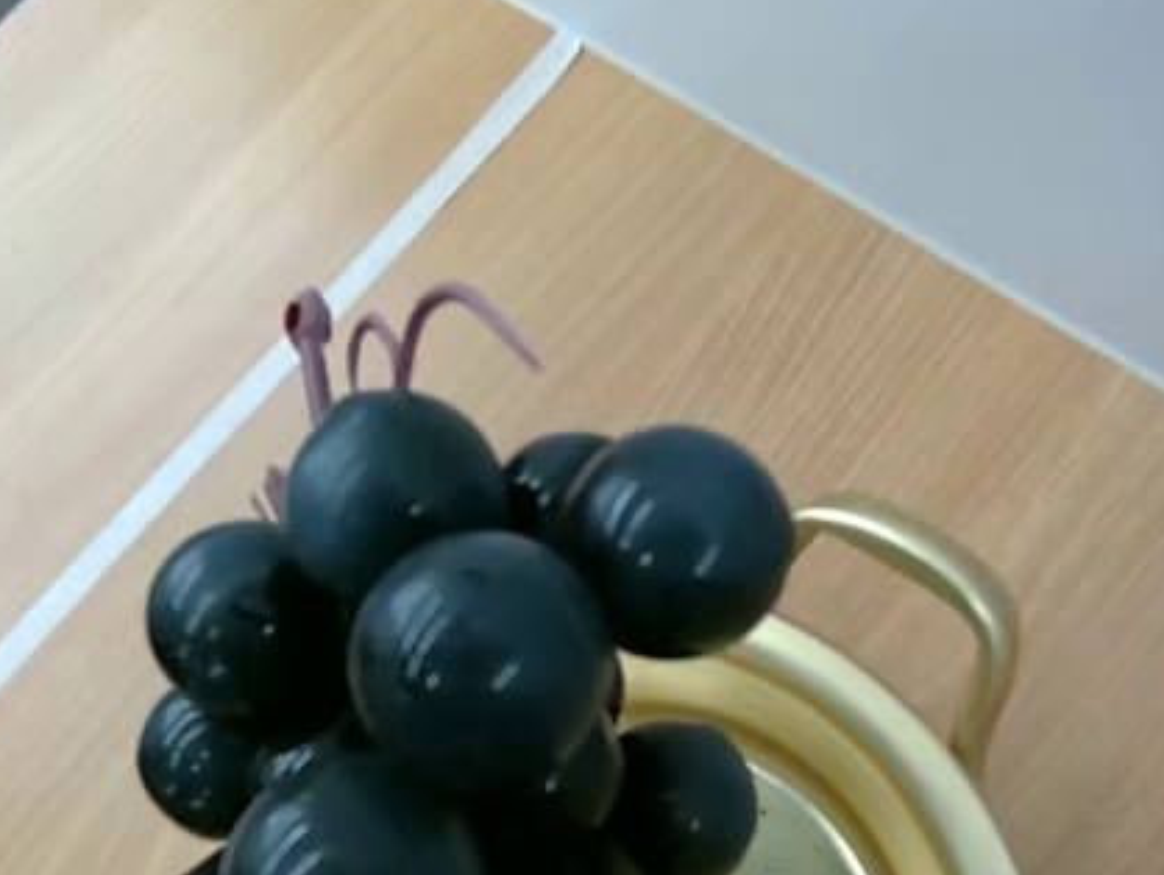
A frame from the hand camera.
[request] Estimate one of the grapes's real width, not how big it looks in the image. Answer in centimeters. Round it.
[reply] It's about 2 cm across.
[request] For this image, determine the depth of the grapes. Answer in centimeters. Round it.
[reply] 9 cm.
